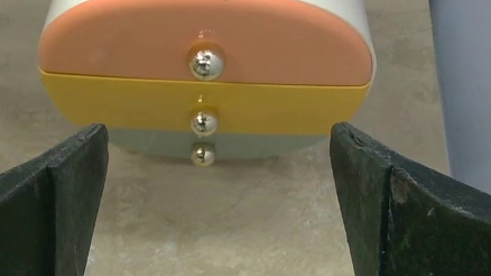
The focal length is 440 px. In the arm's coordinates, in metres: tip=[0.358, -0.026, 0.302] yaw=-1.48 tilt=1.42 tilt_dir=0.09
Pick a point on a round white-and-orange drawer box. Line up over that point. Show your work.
Round white-and-orange drawer box: pixel (205, 26)
Going straight down, the gripper lands at: (206, 262)
Gap right in the image ≈ -0.004 m
Gap up in the image ≈ 0.087 m
Image right, in the arm's axes = (cos(yaw), sin(yaw)) = (cos(-1.48), sin(-1.48)) = (0.091, -0.996)
Image up, in the arm's axes = (-sin(yaw), cos(yaw)) = (0.996, 0.091)
Move = gap right * image right + gap up * image up = -0.004 * (0.091, -0.996) + 0.087 * (0.996, 0.091) = (0.086, 0.012) m
Target = tip + move = (0.358, -0.026) + (0.086, 0.012) = (0.444, -0.014) m
Distance to move = sqrt(0.086^2 + 0.012^2) = 0.087 m
Lined up already (within 0.02 m)? 0.087 >= 0.02, so no
